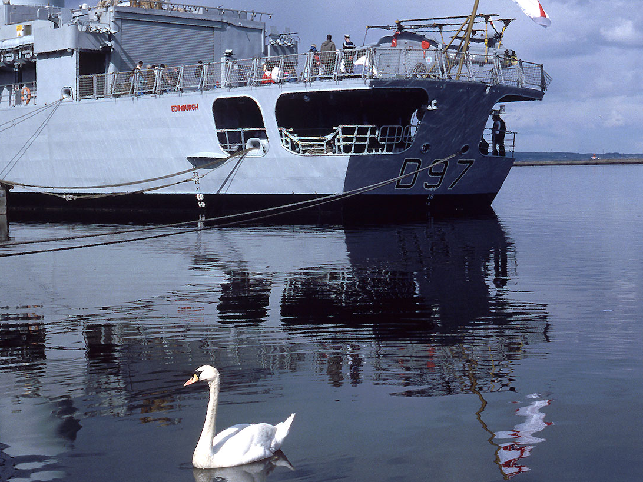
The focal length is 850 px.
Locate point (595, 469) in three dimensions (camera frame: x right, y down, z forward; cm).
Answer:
(223, 187, 693)

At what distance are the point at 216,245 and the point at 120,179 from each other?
14135 millimetres

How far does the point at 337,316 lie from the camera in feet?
45.6

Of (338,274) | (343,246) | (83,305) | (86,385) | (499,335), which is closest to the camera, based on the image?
(86,385)

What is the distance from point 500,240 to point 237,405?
2076 centimetres

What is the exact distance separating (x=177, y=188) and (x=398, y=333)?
2637cm

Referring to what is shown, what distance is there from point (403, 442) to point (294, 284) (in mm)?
10403

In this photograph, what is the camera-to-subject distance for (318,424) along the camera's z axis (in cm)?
805

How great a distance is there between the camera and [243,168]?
34926 mm

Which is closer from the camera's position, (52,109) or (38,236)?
(38,236)

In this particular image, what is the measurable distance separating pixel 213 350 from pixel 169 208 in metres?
28.1

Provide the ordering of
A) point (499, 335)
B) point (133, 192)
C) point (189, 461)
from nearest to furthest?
point (189, 461) → point (499, 335) → point (133, 192)

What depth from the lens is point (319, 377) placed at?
383 inches

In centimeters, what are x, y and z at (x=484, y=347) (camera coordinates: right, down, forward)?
(218, 143, 1135)

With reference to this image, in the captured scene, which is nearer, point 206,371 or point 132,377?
point 206,371

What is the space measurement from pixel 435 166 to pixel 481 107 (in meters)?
3.03

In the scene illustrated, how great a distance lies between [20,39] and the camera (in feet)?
129

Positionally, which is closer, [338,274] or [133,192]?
[338,274]

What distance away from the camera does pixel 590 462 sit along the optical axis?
709 centimetres

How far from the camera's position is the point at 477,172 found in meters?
37.7

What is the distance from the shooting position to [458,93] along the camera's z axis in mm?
32745

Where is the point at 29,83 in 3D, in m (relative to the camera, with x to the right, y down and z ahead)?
(-14.48, -7.82, 41.77)

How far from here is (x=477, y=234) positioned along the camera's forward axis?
30.1 metres
